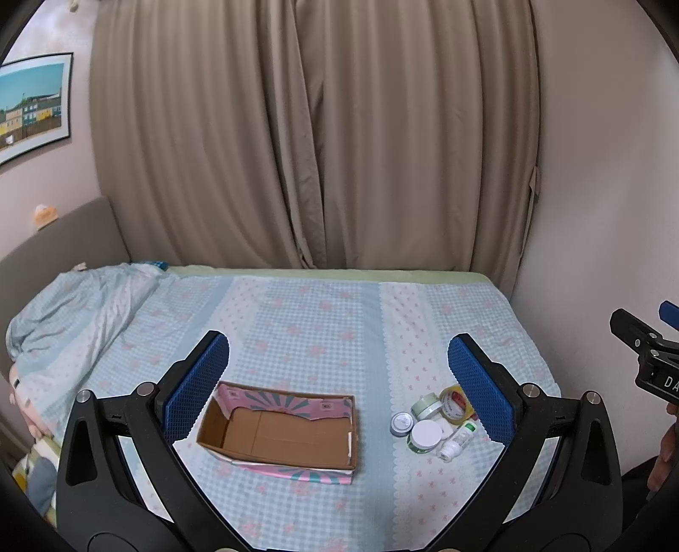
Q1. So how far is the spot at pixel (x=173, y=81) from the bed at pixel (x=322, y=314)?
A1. 45.4 inches

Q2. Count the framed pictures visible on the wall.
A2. One framed picture

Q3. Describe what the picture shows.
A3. A black gripper with blue pads is held over a bed with a light blue and white patterned cover, on which sit an open cardboard box and a cluster of small containers and tape, with closed beige curtains behind.

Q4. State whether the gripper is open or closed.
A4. The gripper is open.

